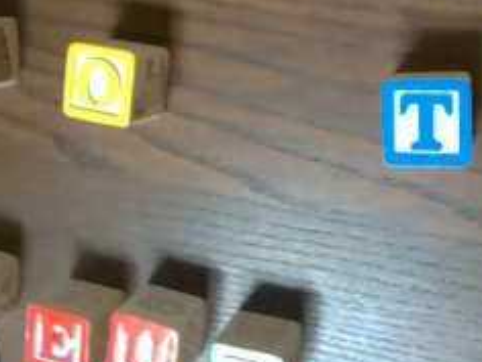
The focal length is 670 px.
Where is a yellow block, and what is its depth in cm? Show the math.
Position in the image: (99, 64)
Edge pixels: (96, 121), (103, 46)
Apparent size = √((103 - 96)² + (121 - 46)²) = 75 px
Real size ≈ 3.0 cm
Distance = focal length × real size / apparent size = 670 × 3.0 / 75 = 26.8 cm
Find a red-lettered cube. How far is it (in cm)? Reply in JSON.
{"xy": [158, 322], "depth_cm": 26.7}
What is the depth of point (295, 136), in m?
0.27
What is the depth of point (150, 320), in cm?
26.8
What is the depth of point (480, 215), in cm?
25.8
